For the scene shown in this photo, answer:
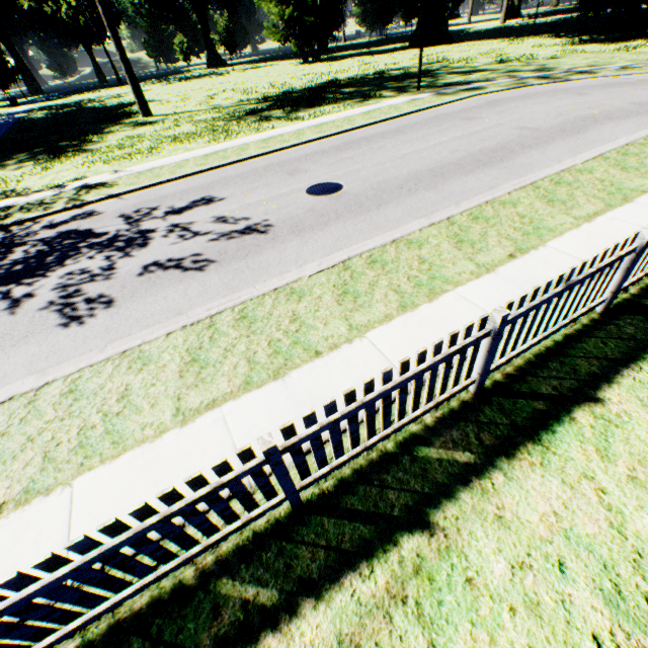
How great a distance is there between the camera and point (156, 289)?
21.9 ft

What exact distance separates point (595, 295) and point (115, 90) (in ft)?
222

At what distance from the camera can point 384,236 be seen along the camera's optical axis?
7152 millimetres

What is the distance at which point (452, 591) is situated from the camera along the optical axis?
8.82 ft

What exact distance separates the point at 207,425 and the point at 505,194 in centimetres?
805

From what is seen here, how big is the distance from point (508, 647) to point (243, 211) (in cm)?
945

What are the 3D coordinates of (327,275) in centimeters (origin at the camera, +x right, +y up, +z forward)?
(7, 90, 609)

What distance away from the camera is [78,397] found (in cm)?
462

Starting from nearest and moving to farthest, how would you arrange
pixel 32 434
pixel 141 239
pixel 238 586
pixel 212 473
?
pixel 238 586 → pixel 212 473 → pixel 32 434 → pixel 141 239

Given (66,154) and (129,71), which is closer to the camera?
(66,154)

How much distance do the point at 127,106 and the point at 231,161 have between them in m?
28.9

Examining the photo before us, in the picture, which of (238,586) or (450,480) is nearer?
(238,586)

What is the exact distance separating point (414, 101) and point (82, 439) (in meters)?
19.5

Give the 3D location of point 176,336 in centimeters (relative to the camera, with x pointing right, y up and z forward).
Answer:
(-242, -21, 533)

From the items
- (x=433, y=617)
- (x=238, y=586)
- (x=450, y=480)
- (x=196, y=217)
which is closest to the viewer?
(x=433, y=617)

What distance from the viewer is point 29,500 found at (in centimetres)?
359

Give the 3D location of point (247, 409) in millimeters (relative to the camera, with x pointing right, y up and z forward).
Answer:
(-974, -1090, 4129)

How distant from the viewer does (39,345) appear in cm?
578

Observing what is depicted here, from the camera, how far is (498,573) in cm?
274

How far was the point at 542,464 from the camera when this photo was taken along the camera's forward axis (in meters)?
3.32

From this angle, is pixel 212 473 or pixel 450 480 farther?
pixel 212 473

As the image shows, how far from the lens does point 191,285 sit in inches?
261

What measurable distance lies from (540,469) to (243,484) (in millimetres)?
2930
